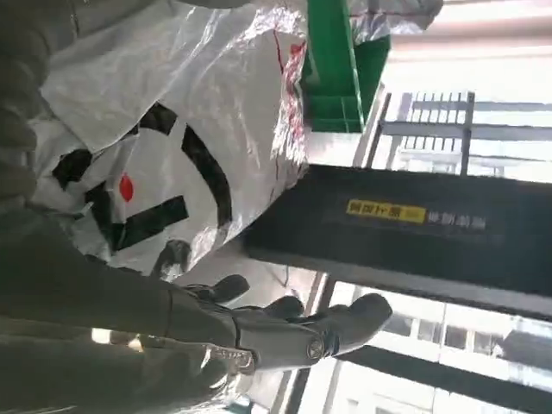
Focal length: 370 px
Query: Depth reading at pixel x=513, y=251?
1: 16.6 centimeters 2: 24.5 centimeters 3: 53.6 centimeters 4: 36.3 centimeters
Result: 4
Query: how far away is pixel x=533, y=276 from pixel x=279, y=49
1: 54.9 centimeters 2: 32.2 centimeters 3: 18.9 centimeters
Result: 2
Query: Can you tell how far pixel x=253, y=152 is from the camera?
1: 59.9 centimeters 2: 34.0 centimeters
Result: 2
